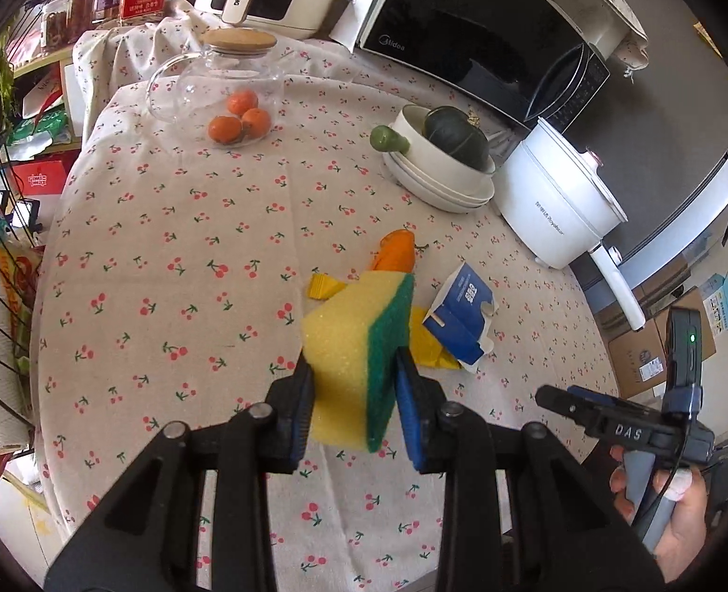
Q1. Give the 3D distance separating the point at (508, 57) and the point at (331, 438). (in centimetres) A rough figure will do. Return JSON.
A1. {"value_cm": 54}

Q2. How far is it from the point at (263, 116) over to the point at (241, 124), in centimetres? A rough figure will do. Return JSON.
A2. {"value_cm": 3}

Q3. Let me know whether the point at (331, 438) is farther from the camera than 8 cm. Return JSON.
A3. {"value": true}

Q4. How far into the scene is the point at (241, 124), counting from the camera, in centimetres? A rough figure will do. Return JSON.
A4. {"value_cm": 26}

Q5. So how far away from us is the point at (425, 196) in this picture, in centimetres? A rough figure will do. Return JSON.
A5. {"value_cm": 32}

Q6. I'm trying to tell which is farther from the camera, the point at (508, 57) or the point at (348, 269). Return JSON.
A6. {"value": "point at (508, 57)"}

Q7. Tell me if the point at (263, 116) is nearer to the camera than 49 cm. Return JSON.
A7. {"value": true}

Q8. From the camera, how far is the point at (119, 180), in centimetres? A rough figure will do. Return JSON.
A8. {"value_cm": 19}

